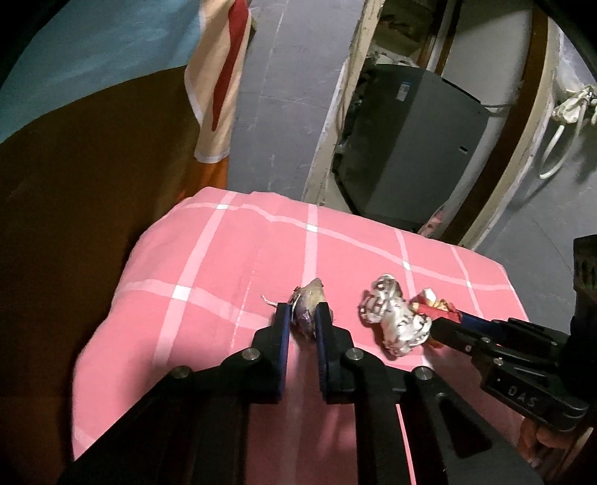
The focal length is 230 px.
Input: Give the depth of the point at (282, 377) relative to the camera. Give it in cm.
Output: The depth is 7.1 cm.
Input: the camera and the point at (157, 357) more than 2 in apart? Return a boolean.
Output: True
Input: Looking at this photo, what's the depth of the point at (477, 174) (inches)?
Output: Roughly 32.6 in from the viewpoint.
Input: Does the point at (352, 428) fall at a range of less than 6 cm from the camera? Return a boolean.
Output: False
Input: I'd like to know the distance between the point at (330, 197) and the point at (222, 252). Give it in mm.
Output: Approximately 1205 mm.
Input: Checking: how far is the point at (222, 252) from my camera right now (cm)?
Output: Roughly 14.5 cm from the viewpoint.
